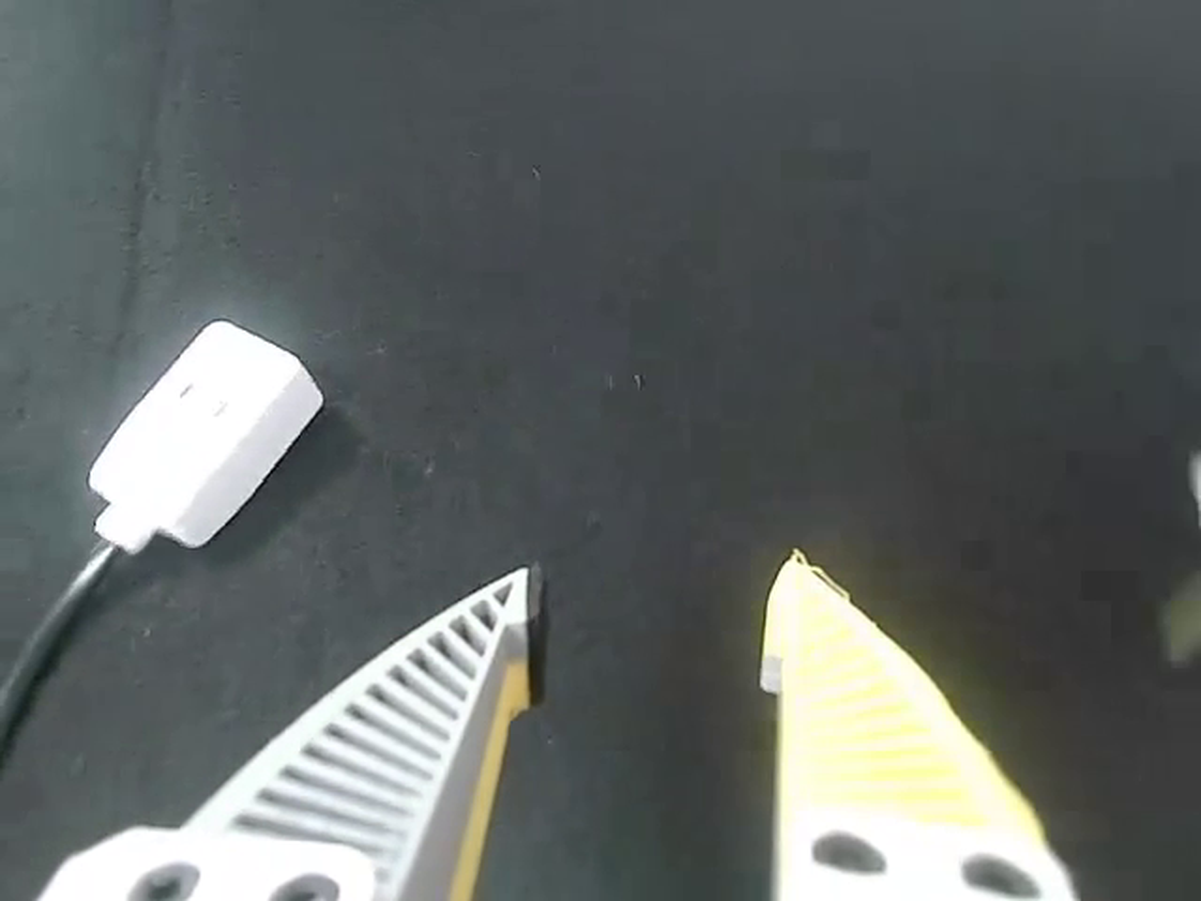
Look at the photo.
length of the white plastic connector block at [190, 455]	6 cm
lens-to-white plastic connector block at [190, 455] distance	20 cm
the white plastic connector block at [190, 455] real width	3 cm
